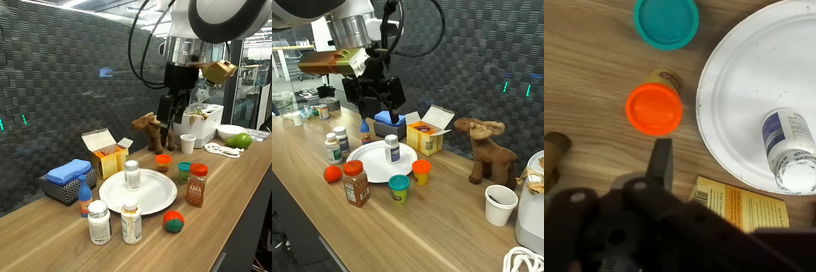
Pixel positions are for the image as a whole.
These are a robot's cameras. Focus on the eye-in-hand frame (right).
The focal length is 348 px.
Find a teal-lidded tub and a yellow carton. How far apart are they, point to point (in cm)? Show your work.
Teal-lidded tub: at (666, 16), depth ~ 27.3 cm
Yellow carton: at (735, 205), depth ~ 38.5 cm
Gap in the image plane ~ 19.3 cm
Depth gap = 38.5 - 27.3 = 11.2 cm
Total distance = sqrt(gap in the image plane**2 + depth gap**2) = sqrt(19.3**2 + 11.2**2) = 22.3 cm
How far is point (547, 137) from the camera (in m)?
0.387
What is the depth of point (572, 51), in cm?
34.8
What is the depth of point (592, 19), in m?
0.330
